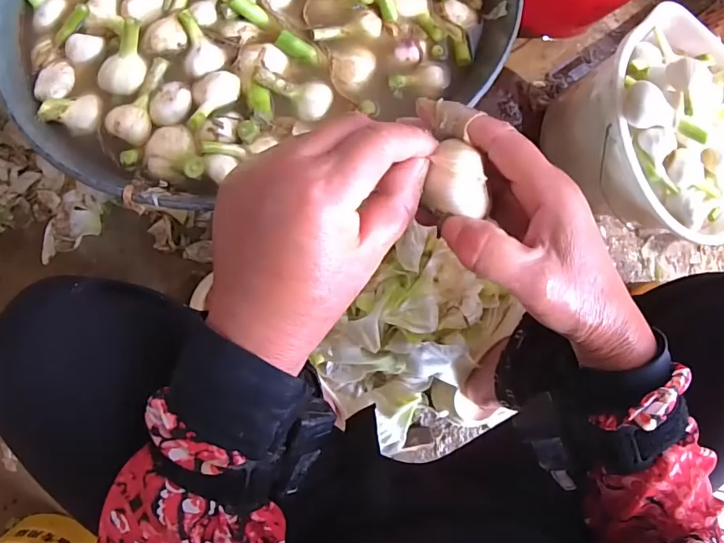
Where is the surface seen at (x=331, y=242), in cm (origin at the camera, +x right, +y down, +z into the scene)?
(-1.3, -1.2, 20.6)

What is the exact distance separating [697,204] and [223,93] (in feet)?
1.701

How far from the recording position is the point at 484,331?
601mm

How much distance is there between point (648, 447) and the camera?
0.238 metres

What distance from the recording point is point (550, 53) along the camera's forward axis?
0.704 meters

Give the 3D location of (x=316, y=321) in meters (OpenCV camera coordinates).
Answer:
(-0.020, 0.022, 0.218)

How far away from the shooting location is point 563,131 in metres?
0.607

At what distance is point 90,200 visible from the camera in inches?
23.17

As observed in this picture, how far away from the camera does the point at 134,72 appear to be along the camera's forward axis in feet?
1.510

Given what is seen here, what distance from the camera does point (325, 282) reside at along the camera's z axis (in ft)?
0.695

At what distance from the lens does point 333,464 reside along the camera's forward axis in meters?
0.360

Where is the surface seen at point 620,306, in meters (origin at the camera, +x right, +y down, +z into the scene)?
(0.136, 0.017, 0.237)

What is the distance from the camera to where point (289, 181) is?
0.199 metres
